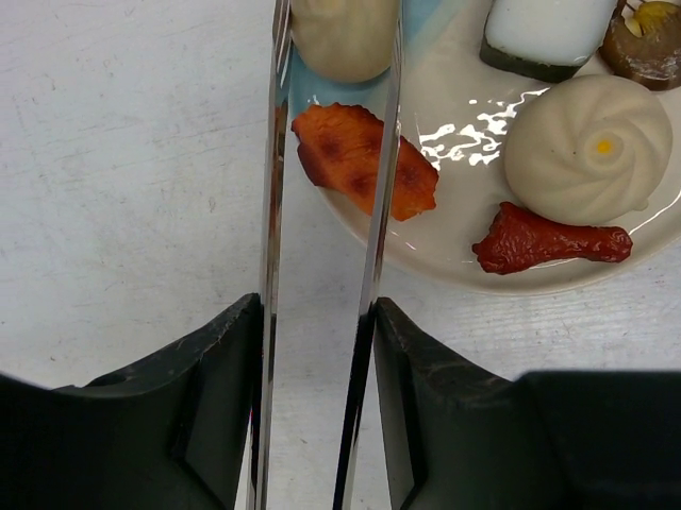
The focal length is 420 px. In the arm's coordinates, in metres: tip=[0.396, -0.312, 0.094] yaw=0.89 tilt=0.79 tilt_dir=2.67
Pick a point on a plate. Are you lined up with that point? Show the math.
Plate: at (462, 103)
Going straight down, the gripper lands at: (355, 272)
Gap right in the image ~ 0.052 m
Gap up in the image ~ 0.083 m
Image right, in the arm's axes = (cos(yaw), sin(yaw)) = (cos(0.89), sin(0.89)) = (0.629, 0.777)
Image up, in the arm's axes = (-sin(yaw), cos(yaw)) = (-0.777, 0.629)
Move = gap right * image right + gap up * image up = 0.052 * (0.629, 0.777) + 0.083 * (-0.777, 0.629) = (-0.032, 0.093) m
Goal = tip + move = (0.396, -0.312) + (-0.032, 0.093) = (0.364, -0.219) m
Length of the move = sqrt((-0.032)**2 + 0.093**2) = 0.098 m
Lined up (within 0.02 m)? 0.098 >= 0.02, so no
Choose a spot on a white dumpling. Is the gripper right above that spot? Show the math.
White dumpling: at (587, 151)
Going straight down, the gripper lands at: (355, 272)
Gap right in the image ~ 0.094 m
Gap up in the image ~ 0.056 m
Image right, in the arm's axes = (cos(yaw), sin(yaw)) = (cos(0.89), sin(0.89)) = (0.629, 0.777)
Image up, in the arm's axes = (-sin(yaw), cos(yaw)) = (-0.777, 0.629)
Move = gap right * image right + gap up * image up = 0.094 * (0.629, 0.777) + 0.056 * (-0.777, 0.629) = (0.016, 0.108) m
Goal = tip + move = (0.396, -0.312) + (0.016, 0.108) = (0.412, -0.204) m
Length of the move = sqrt(0.016**2 + 0.108**2) = 0.109 m
Lined up (within 0.02 m)? 0.109 >= 0.02, so no
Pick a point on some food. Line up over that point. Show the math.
Food: at (344, 37)
Going straight down, the gripper lands at: (355, 272)
Gap right in the image ~ 0.004 m
Gap up in the image ~ 0.102 m
Image right, in the arm's axes = (cos(yaw), sin(yaw)) = (cos(0.89), sin(0.89)) = (0.629, 0.777)
Image up, in the arm's axes = (-sin(yaw), cos(yaw)) = (-0.777, 0.629)
Move = gap right * image right + gap up * image up = 0.004 * (0.629, 0.777) + 0.102 * (-0.777, 0.629) = (-0.077, 0.067) m
Goal = tip + move = (0.396, -0.312) + (-0.077, 0.067) = (0.319, -0.245) m
Length of the move = sqrt((-0.077)**2 + 0.067**2) = 0.102 m
Lined up already (within 0.02 m)? 0.102 >= 0.02, so no
